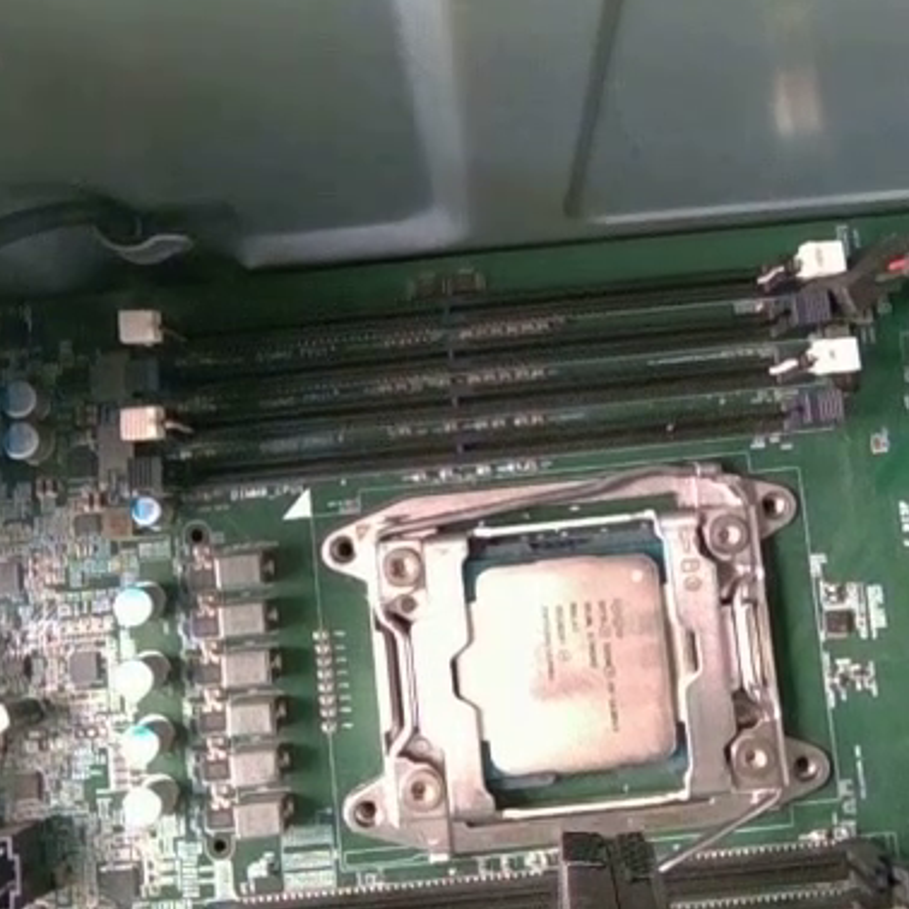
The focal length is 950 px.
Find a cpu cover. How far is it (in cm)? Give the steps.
Location: (407, 672)
Edge pixels: (378, 680), (771, 638)
Span in pixels = sqrt((771 - 378)**2 + (680 - 638)**2) = 395 px
Physical span ~ 8.3 cm
Depth = focal length * physical span / span in pixels = 950 * 8.3 / 395 = 20.0 cm
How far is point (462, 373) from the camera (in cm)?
21.0
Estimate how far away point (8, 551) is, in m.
0.209
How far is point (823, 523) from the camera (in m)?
0.208
